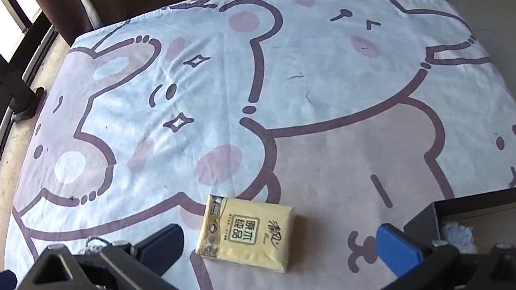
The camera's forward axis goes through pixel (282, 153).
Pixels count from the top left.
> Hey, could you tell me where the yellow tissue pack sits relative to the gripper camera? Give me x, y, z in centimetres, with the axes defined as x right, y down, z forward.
(-2.8, 6.7, 23.0)
